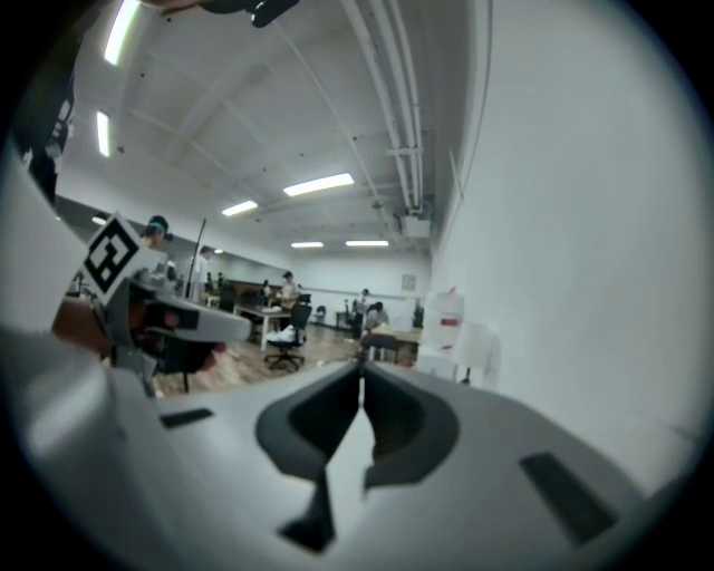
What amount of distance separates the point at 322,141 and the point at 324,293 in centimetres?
491.5

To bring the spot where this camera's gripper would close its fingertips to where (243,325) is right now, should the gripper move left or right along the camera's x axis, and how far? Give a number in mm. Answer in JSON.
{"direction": "left", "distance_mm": 119}

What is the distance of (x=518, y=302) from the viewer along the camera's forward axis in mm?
446

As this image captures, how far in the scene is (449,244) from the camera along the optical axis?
2.005 m

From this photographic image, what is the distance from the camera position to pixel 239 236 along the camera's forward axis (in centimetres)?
469.9

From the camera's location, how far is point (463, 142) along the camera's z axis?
1025 millimetres

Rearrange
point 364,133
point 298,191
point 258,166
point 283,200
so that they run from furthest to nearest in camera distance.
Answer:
point 283,200, point 258,166, point 298,191, point 364,133

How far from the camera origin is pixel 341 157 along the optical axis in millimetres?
2550

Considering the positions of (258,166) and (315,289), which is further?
(315,289)

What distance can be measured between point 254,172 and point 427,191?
3683 millimetres

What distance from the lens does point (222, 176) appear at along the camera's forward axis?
2832 mm

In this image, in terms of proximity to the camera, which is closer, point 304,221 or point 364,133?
point 364,133

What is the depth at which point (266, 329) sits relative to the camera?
9.262 ft

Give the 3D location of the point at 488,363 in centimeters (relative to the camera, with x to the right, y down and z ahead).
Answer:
(55.1, 36.5, 59.5)

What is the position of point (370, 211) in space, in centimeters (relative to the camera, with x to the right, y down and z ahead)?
(19.5, -176.7, 408.3)

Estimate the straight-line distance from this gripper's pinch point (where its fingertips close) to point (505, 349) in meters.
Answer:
0.679

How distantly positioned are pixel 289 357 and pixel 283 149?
11.806 ft

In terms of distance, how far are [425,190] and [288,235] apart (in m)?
4.846

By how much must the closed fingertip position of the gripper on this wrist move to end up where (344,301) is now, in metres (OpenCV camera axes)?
(-0.687, 0.718, 5.910)

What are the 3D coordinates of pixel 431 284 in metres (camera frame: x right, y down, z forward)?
(1.990, 0.131, 4.704)

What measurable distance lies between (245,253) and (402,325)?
17.708 feet

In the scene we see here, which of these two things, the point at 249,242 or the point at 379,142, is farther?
the point at 249,242

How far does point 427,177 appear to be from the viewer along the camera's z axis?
2.716 m

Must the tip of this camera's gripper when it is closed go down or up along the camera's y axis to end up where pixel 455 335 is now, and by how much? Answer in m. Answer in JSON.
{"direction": "down", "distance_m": 0.365}

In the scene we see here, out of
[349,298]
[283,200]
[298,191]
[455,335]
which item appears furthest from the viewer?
[349,298]

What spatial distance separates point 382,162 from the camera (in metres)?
2.561

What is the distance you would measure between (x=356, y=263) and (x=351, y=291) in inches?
40.14
